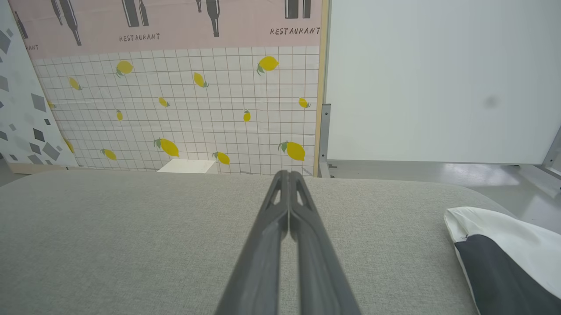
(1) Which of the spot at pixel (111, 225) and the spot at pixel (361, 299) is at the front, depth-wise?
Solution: spot at pixel (361, 299)
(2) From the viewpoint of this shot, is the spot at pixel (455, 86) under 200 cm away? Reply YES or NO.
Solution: YES.
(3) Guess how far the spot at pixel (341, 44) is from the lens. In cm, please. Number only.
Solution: 84.2
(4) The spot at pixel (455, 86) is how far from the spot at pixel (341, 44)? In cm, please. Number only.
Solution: 50.1
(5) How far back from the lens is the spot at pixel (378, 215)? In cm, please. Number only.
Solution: 32.7
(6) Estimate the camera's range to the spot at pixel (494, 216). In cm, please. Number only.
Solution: 29.8
